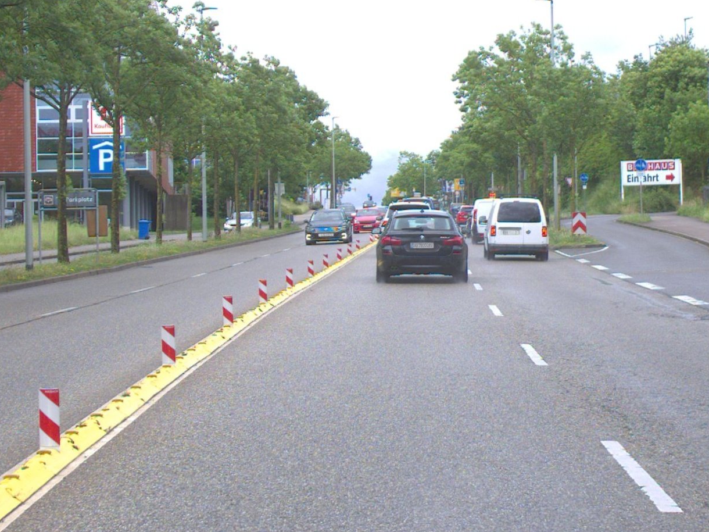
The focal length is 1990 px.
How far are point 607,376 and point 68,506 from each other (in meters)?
8.79

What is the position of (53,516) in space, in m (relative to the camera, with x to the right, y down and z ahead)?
(-1.46, 1.20, 9.68)

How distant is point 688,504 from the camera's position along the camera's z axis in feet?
33.6

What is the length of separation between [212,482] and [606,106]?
206ft

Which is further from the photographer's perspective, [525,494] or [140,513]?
[525,494]

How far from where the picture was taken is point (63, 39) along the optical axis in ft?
145

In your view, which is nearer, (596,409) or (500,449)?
(500,449)

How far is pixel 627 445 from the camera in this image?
505 inches

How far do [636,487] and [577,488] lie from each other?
357 millimetres

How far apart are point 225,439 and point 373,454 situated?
130 centimetres

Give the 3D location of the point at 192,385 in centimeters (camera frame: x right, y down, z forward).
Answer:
(-137, 100, 1689)

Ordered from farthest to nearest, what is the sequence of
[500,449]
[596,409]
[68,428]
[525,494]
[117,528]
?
[596,409] > [500,449] > [68,428] > [525,494] > [117,528]

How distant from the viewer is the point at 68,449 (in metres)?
11.4

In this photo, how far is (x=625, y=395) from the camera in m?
16.3

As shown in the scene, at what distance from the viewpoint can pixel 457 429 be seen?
1367cm

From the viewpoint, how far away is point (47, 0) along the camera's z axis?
42579 mm

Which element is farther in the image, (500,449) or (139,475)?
(500,449)

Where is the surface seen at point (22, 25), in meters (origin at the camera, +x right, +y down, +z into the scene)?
(-7.31, -5.25, 43.86)

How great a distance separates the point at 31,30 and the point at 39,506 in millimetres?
31530

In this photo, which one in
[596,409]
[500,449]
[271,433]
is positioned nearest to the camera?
[500,449]

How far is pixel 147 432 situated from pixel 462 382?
175 inches

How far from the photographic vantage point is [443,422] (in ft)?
45.9

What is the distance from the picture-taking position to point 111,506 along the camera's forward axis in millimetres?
10222
